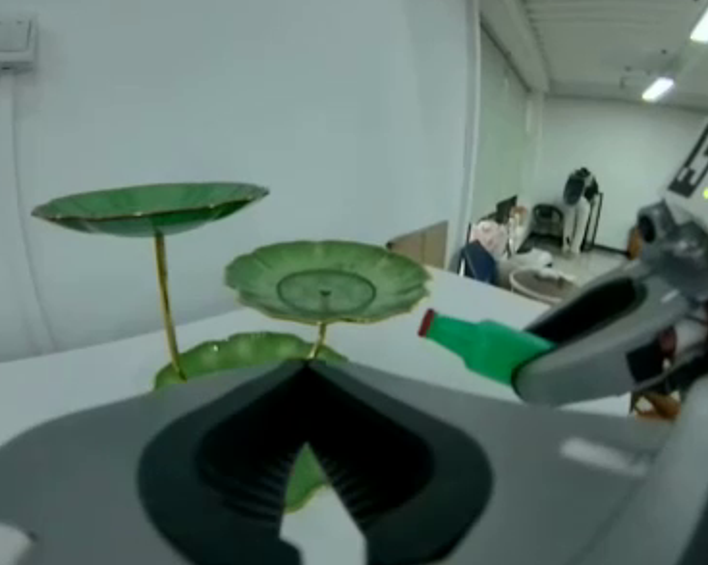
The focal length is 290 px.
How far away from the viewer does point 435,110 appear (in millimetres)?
1186

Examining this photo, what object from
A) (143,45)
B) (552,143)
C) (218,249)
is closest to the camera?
(143,45)

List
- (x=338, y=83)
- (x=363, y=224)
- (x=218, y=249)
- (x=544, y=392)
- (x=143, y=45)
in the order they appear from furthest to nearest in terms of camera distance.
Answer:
1. (x=363, y=224)
2. (x=338, y=83)
3. (x=218, y=249)
4. (x=143, y=45)
5. (x=544, y=392)

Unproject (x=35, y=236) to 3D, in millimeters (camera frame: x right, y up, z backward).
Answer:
(-506, 46, -298)

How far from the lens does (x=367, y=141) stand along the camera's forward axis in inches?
34.09

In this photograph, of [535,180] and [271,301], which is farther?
[535,180]

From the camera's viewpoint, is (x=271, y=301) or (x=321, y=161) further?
(x=321, y=161)

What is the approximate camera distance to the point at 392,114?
93.3 centimetres

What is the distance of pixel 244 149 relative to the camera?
546mm

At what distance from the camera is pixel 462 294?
67.0 centimetres

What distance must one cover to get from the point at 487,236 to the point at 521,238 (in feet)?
5.361

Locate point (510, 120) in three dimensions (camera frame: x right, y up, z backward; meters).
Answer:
(2.052, 1.911, -3.172)

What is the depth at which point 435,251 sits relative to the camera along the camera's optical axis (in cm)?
153.7

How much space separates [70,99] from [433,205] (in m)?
1.415

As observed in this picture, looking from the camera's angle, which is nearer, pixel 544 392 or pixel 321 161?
pixel 544 392

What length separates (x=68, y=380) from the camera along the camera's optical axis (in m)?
0.291

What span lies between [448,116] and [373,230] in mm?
816

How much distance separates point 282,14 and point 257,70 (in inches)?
6.74

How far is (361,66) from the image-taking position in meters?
0.737

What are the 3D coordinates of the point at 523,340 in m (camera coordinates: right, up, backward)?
(0.101, -0.037, -0.170)

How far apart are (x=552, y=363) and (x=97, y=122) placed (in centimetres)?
61.7

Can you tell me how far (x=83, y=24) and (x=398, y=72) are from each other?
3.205 ft

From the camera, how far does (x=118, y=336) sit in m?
0.465
